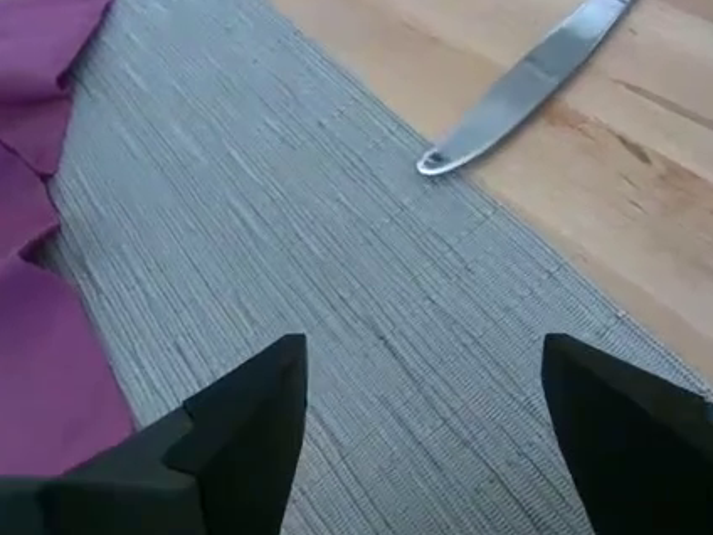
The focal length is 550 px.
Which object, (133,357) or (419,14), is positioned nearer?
(133,357)

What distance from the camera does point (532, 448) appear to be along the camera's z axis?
0.522ft

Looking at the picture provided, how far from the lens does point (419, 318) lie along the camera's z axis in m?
0.185

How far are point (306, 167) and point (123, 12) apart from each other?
0.164 meters

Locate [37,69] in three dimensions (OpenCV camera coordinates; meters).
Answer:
(-0.158, -0.098, 0.276)

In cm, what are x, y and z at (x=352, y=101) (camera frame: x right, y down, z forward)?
(-0.2, -7.0, 23.1)

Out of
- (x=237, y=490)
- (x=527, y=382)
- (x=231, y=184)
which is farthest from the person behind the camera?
(x=231, y=184)

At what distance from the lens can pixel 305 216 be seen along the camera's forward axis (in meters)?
0.215

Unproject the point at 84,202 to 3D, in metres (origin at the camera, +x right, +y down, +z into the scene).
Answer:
(-0.123, -0.029, 0.252)

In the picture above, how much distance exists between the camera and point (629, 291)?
169 mm

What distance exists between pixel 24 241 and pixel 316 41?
0.158 m

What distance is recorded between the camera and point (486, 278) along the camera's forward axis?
0.184 meters

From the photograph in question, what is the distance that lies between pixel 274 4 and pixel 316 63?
5.0 centimetres

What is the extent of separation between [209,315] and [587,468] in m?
0.155

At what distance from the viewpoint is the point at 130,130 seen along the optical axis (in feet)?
0.861

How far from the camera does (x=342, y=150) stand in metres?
0.222

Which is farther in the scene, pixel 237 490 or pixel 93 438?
pixel 93 438

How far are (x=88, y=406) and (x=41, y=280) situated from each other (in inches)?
2.18

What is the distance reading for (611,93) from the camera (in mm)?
198

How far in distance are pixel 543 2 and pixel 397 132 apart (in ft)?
0.276

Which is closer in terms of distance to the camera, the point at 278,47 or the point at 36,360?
the point at 36,360

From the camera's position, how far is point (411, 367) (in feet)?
0.588

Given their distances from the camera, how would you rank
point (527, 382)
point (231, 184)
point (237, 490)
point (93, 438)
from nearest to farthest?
point (237, 490), point (527, 382), point (93, 438), point (231, 184)
